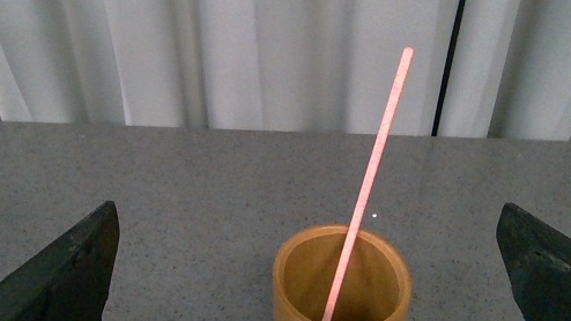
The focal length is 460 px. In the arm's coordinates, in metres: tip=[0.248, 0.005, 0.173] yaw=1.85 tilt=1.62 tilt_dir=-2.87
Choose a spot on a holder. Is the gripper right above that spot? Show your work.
Holder: pixel (341, 320)
Going straight down, the gripper lands: below the picture
Offset right in the picture ≈ 0.043 m
Offset up in the picture ≈ 0.147 m
Picture right, in the arm's axes = (cos(yaw), sin(yaw)) = (cos(1.85), sin(1.85)) = (-0.276, 0.961)
Picture up, in the arm's axes = (-sin(yaw), cos(yaw)) = (-0.961, -0.276)
Move = offset right × picture right + offset up × picture up = 0.043 × (-0.276, 0.961) + 0.147 × (-0.961, -0.276) = (-0.153, 0.001) m
Target = tip + move = (0.248, 0.005) + (-0.153, 0.001) = (0.095, 0.006) m
Length of the move = √((-0.153)² + 0.001²) = 0.153 m
Lined up (within 0.02 m)? 0.153 ≥ 0.02, so no
